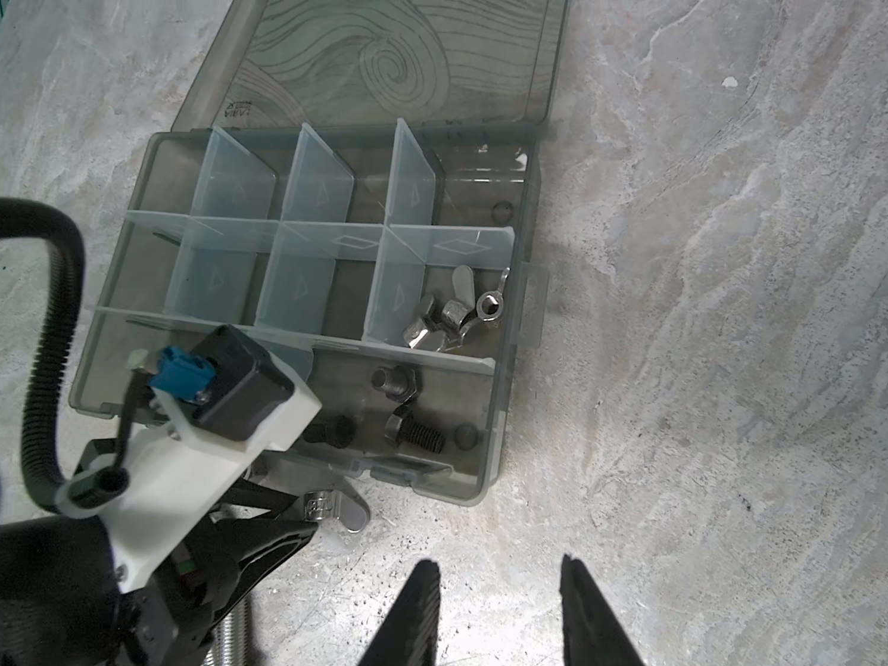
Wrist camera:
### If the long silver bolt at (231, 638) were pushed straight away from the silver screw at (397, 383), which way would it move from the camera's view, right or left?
left

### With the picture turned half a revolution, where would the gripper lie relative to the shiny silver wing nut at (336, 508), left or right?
left

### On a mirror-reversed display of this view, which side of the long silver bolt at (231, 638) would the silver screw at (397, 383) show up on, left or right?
left

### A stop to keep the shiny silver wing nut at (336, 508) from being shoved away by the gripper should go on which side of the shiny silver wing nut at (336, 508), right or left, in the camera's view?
left

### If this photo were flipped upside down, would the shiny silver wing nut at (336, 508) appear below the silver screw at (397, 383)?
no

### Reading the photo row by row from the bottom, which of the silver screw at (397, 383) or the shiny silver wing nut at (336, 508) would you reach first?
the shiny silver wing nut

